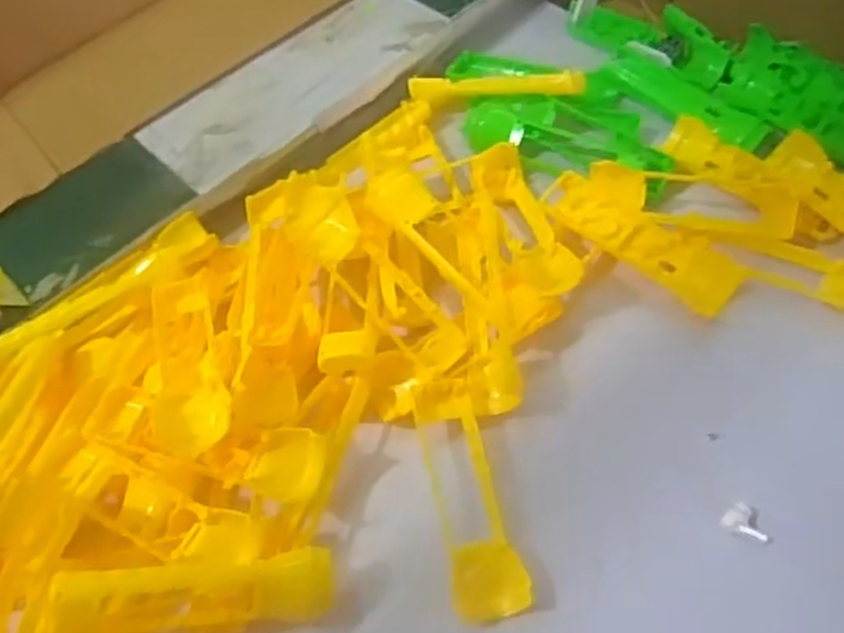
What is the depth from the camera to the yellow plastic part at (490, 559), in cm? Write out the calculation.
Opposite edges: (419, 392), (476, 623)
Actual size parallel to the image plane ≈ 16.2 cm
Size in the image = √((476 − 419)² + (623 − 392)²) = 238 px
Focal length ≈ 840 px
Distance from the camera = focal length × actual size ÷ size in the image = 840 × 16.2 ÷ 238 = 57.2 cm
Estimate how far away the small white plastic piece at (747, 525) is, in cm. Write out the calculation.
Opposite edges: (720, 520), (770, 537)
Actual size parallel to the image plane ≈ 3.5 cm
Size in the image = √((770 − 720)² + (537 − 520)²) = 53 px
Distance from the camera = focal length × actual size ÷ size in the image = 840 × 3.5 ÷ 53 = 55.5 cm
